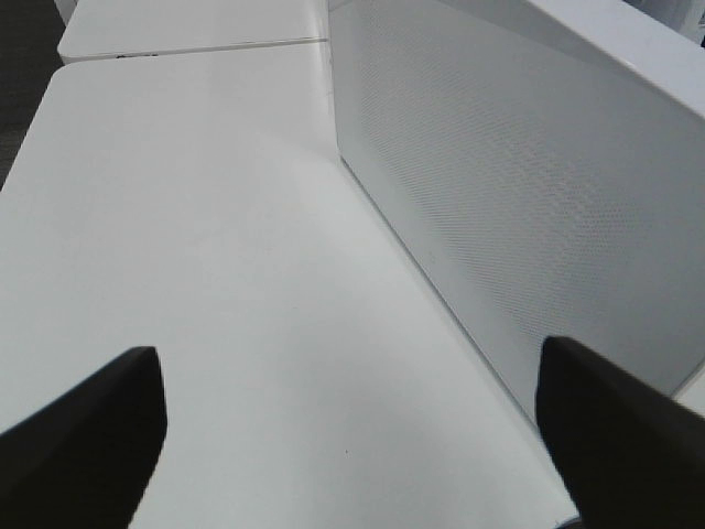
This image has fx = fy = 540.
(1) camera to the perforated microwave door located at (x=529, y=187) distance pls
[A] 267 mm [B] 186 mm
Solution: [A] 267 mm
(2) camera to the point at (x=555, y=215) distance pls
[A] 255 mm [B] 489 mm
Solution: [A] 255 mm
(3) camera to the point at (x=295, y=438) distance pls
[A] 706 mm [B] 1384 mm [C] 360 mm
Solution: [C] 360 mm
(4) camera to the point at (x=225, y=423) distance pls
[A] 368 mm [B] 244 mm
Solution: [A] 368 mm
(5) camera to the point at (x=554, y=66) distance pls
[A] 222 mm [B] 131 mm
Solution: [A] 222 mm
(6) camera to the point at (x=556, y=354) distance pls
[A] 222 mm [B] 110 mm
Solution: [B] 110 mm
